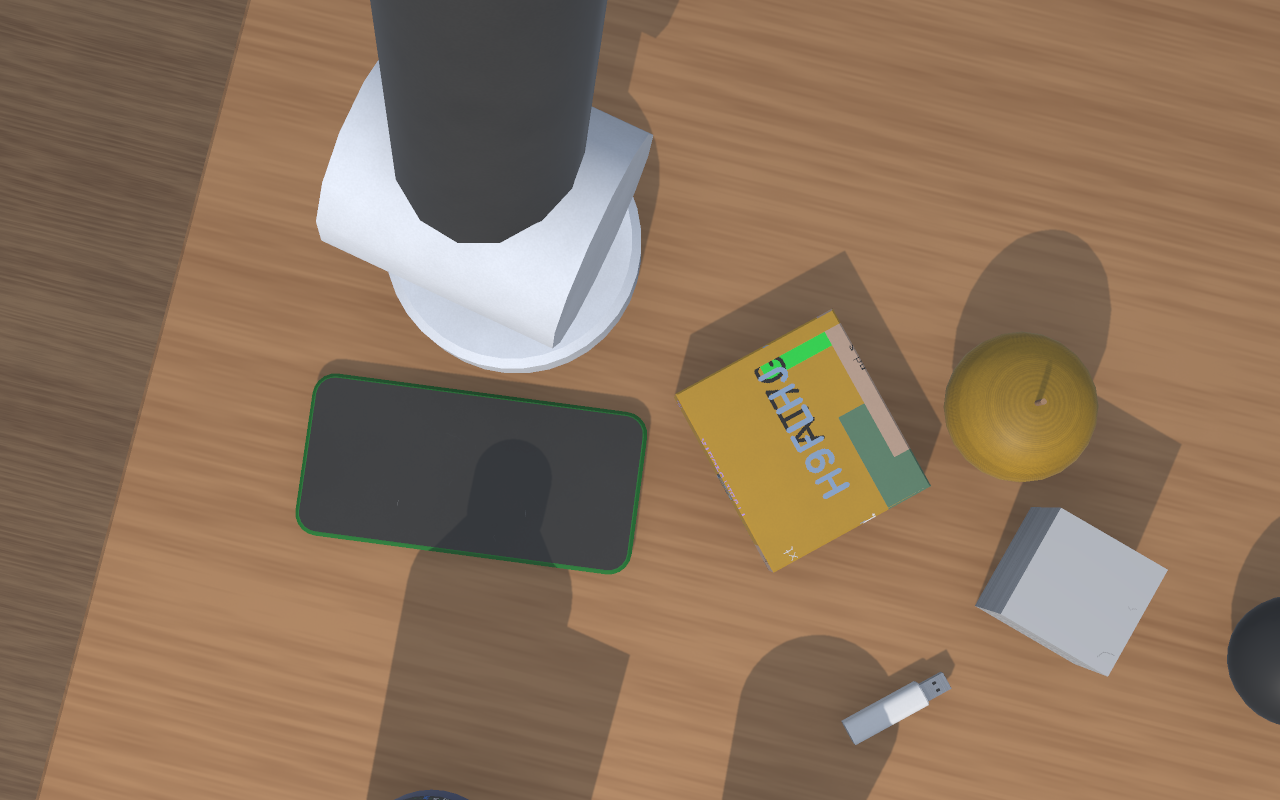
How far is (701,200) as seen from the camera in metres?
0.73

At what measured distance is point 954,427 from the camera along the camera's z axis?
689mm

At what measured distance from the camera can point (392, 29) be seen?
16.50 inches

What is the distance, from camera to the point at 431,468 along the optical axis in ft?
2.35

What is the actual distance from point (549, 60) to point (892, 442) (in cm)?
32.6

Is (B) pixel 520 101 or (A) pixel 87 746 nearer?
(B) pixel 520 101

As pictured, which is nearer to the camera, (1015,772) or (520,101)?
(520,101)

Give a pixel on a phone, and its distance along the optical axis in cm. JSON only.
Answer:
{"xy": [471, 473], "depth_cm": 71.7}

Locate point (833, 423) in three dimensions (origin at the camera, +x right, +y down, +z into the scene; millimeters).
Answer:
(84, 10, 699)

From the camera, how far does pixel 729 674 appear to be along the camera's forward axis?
0.72m

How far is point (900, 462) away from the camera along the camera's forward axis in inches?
27.50

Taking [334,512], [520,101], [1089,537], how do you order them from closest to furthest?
[520,101], [1089,537], [334,512]

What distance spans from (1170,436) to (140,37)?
1.10m

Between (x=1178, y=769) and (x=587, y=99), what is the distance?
1.416 feet

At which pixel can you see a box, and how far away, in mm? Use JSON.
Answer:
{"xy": [801, 441], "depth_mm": 699}

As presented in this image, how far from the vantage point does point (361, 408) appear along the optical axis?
71.8 centimetres

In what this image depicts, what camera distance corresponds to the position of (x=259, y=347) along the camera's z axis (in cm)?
72.8

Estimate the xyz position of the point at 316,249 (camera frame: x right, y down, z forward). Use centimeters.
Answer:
(-14.7, -6.9, 73.1)

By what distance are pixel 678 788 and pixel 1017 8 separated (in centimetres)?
38.8
